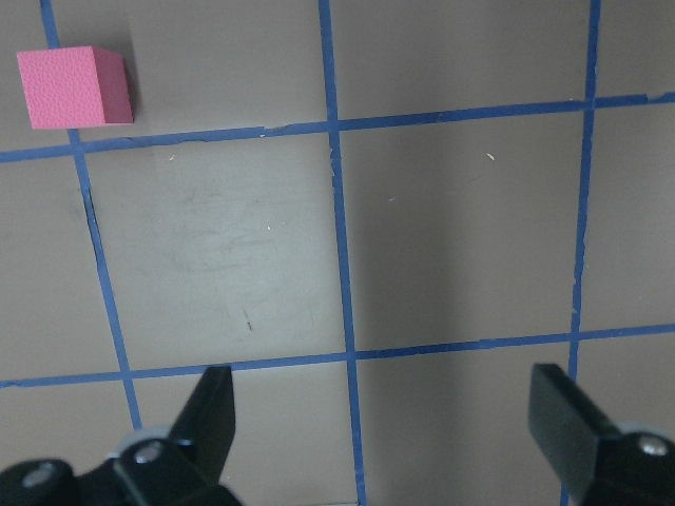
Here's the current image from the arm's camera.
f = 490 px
Operator: Is the point at x=539, y=70 in excess of 30 cm from the lens? Yes or no?
Robot: Yes
Operator: Using depth, how far is the point at x=539, y=70 from the point at x=155, y=456? In centimetres, please. Roughly is fine.
Robot: 46
Operator: Tell me the distance between the point at x=50, y=259 and the point at x=618, y=249. In centimetres, please. Roughly is fine.
Robot: 57
Operator: Seen from the camera, which is farther off, the point at x=618, y=249 or the point at x=208, y=452?
Robot: point at x=618, y=249
Operator: What distance is the point at x=328, y=366 from the camera at? In centimetres, please. Roughly is fine.
Robot: 53
Operator: which is nearer, the point at x=191, y=120 or the point at x=155, y=456
Robot: point at x=155, y=456
Operator: Looking at this photo, what's the depth of the point at x=50, y=259? In centimetres, please. Roughly is fine.
Robot: 49
